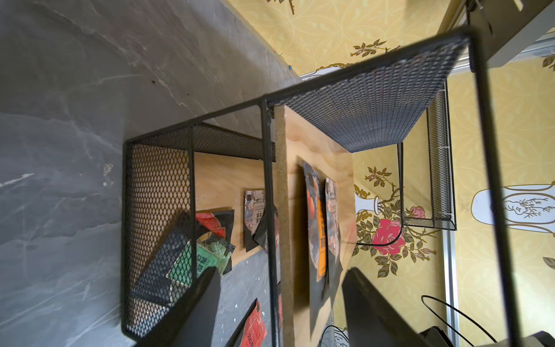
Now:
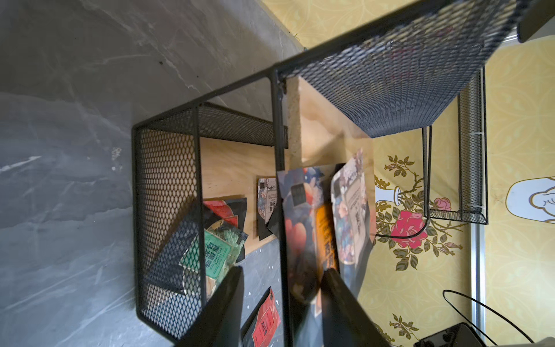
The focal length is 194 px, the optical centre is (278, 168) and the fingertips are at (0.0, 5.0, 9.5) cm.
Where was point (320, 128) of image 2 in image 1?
[303, 148]
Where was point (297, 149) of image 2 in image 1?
[283, 166]
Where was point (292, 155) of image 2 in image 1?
[279, 172]
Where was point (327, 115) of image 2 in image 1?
[309, 136]
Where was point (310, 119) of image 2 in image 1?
[294, 140]
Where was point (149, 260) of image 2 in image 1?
[137, 273]
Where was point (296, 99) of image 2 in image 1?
[282, 124]
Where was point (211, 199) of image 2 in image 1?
[200, 211]
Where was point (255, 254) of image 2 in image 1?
[242, 265]
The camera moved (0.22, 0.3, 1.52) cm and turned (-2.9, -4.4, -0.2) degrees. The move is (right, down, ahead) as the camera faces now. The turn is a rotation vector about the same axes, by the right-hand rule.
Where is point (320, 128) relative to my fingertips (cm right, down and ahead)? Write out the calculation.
Same point in image 1: (303, 148)
Lens distortion: small, but non-square pixels can throw off triangulation
Estimated depth ≈ 11.5 cm
Right of the camera ≈ 2.5 cm
Down from the camera ≈ -2.2 cm
Offset = (right, down, depth) - fingertips = (2.5, -2.2, 11.5) - (0.0, 5.0, 9.5) = (2.5, -7.2, 2.0) cm
Between the fingers? no
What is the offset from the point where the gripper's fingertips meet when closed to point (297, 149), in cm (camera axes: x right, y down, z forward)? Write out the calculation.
Same point in image 1: (283, 166)
Lens distortion: small
With the camera's turn undone = (283, 166) rotated by (2.9, 4.4, 0.2) degrees = (298, 156)
Disparity in y = 156 - 149 = 7 px, too small to triangulate
Estimated depth ≈ 9.4 cm
Right of the camera = (x - centre x) * depth / focal length = (297 - 278) * 9.4 / 194 = 0.9 cm
Down from the camera = (y - centre y) * depth / focal length = (149 - 168) * 9.4 / 194 = -0.9 cm
Offset = (right, down, depth) - fingertips = (0.9, -0.9, 9.4) - (0.0, 5.0, 9.5) = (0.9, -5.9, -0.1) cm
Between the fingers? no
